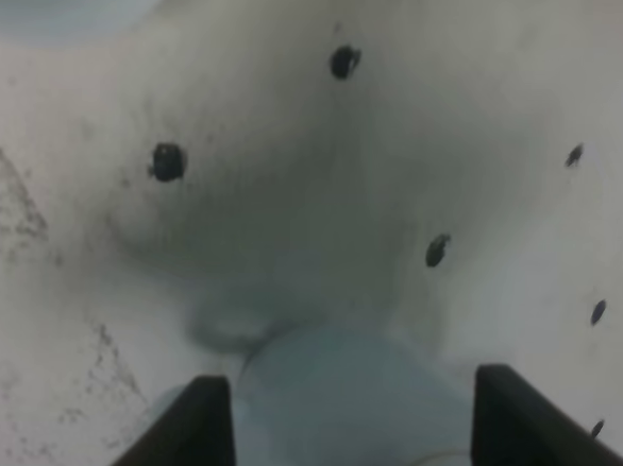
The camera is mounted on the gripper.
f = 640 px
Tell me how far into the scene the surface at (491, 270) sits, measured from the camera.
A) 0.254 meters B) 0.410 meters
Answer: A
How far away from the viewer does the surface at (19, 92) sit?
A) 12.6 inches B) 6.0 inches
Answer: B
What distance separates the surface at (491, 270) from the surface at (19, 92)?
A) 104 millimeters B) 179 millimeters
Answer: B
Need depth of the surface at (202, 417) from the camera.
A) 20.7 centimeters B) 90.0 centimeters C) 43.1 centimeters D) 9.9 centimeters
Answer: D
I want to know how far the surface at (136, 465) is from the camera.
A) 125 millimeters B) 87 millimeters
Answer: B
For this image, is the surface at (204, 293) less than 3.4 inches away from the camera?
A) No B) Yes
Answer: A
